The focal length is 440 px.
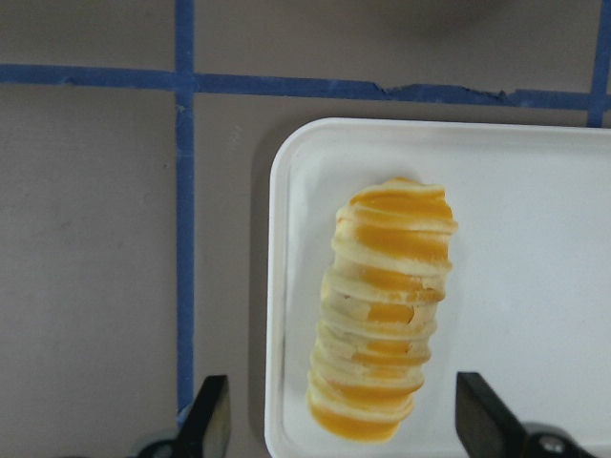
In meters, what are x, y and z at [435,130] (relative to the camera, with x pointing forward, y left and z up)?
(0.252, -0.073, 0.056)

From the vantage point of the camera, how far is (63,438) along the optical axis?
276mm

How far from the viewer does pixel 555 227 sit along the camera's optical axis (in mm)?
270

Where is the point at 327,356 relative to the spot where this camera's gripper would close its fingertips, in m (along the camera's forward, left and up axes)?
(0.076, 0.001, -0.010)

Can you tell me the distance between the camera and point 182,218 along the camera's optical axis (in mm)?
255

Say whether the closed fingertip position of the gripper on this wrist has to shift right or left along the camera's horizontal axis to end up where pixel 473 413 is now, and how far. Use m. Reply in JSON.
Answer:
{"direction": "right", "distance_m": 0.038}

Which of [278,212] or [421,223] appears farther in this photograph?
[278,212]

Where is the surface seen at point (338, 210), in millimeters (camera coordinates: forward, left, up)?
(245, -17, 10)

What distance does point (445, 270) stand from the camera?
23.3cm

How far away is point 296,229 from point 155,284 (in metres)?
0.09

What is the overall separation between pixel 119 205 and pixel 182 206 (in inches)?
1.37

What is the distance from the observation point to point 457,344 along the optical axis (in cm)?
28.0

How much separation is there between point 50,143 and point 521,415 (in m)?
0.33

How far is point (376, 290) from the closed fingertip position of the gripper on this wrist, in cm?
7.4

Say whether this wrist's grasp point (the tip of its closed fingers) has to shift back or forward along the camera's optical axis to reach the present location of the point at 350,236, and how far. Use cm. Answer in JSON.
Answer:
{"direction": "forward", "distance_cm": 7.2}

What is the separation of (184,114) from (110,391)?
174 mm

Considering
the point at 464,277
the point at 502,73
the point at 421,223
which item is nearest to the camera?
the point at 421,223

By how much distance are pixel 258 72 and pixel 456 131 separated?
0.12m

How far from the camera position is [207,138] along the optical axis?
247 millimetres

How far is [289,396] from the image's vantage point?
0.28m

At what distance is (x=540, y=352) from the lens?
0.28 meters

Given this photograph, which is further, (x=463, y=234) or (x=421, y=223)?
(x=463, y=234)

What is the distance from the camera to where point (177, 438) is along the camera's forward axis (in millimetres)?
112

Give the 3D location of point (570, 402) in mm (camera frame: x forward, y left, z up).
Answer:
(294, -175, -115)

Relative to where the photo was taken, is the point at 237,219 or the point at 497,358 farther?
the point at 497,358

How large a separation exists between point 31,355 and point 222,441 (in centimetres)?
18.8

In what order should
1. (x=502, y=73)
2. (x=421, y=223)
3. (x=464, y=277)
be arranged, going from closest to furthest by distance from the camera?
(x=421, y=223), (x=502, y=73), (x=464, y=277)
